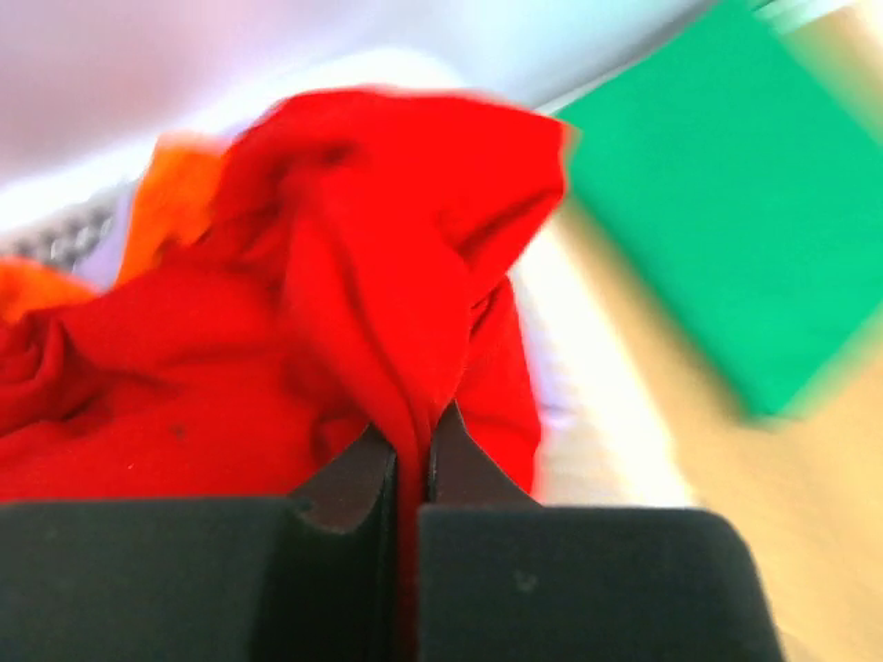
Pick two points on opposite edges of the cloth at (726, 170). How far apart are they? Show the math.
Real size ≈ 22.6 cm
Edges: (640, 62), (855, 332)
Size in the image = sqrt((855 - 640)^2 + (332 - 62)^2) = 345 px
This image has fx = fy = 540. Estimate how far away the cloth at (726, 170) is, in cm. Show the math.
Distance = focal length * real size / size in the image = 540 * 22.6 / 345 = 35.4 cm
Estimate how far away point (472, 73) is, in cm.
33.0
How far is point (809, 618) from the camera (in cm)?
32.9
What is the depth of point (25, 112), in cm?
24.5
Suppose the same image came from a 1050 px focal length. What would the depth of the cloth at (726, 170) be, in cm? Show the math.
Distance = focal length * real size / size in the image = 1050 * 22.6 / 345 = 68.8 cm
